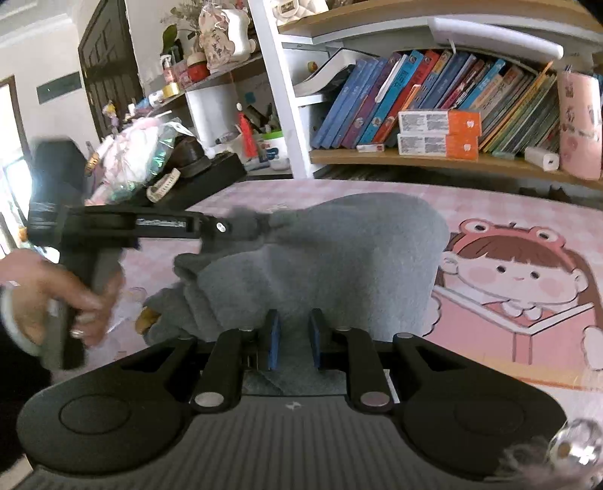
Operator: Using depth, how far is the point at column 510, row 364 from the point at column 280, row 94 (cm)? A rough figure will do. Reply in plain English.
Robot: roughly 55 centimeters
Operator: What's the straight distance from the point at column 420, row 104 over to the point at column 149, row 259 (cm)? A rough figure will do. Reply in plain English.
Robot: Estimated: 53 centimeters.
Operator: Compare the depth of the point at column 149, row 259 and the point at column 104, row 251; which is closer to the camera? Reply in plain English.
Robot: That's the point at column 104, row 251.
Operator: Let me know the depth of the point at column 280, row 94. Measure in cm. A rough figure will do. Reply in plain English.
Robot: Estimated at 49 centimeters.
Operator: How much distance lies between the point at column 506, row 199 and the point at column 104, row 251, point to point (cm)? A rough figure will do. Reply in plain English.
Robot: 47 centimeters
Operator: Next: the point at column 506, row 199 or the point at column 510, row 364, which is closer to the camera? Reply in plain English.
Robot: The point at column 510, row 364 is closer.
Operator: Estimate the camera's range to the point at column 415, row 178. Measure in cm. A rough figure will do. Reply in plain English.
Robot: Close to 47 centimeters.
Operator: Is the separation between the point at column 420, row 104 and the camera under 23 centimeters?
Robot: no
